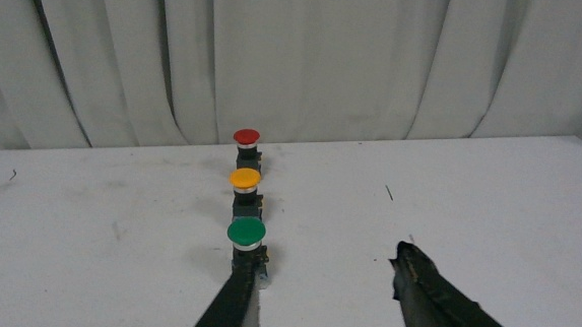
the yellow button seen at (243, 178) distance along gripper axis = 34 cm
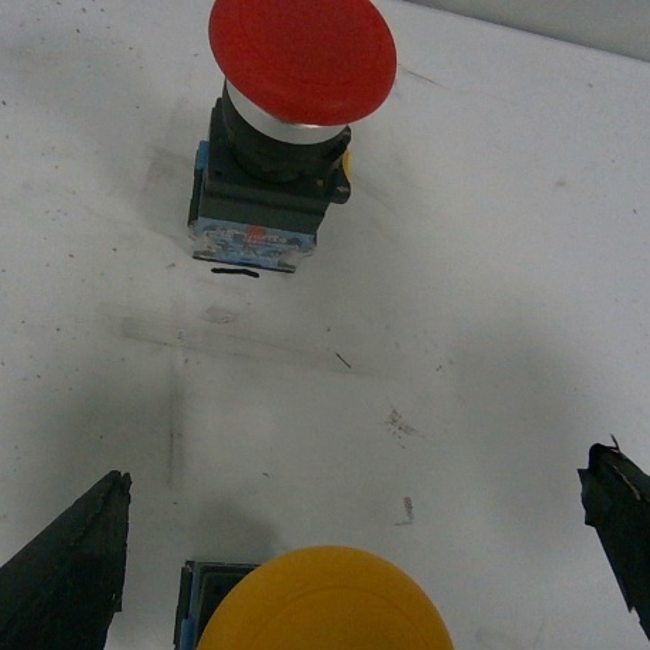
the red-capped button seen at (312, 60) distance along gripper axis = 5 cm
